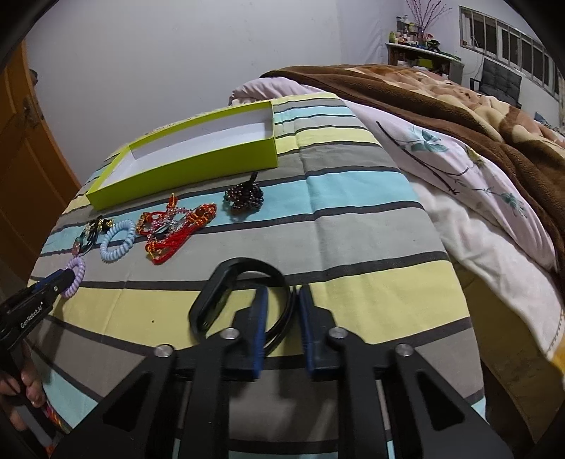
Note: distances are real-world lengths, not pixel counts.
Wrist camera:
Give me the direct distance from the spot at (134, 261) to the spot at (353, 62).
212 cm

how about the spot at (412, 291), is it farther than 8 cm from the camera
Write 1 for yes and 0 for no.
1

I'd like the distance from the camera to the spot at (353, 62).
137 cm

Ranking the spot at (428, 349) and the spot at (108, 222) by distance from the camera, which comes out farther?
the spot at (108, 222)

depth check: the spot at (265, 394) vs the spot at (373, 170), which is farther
the spot at (373, 170)

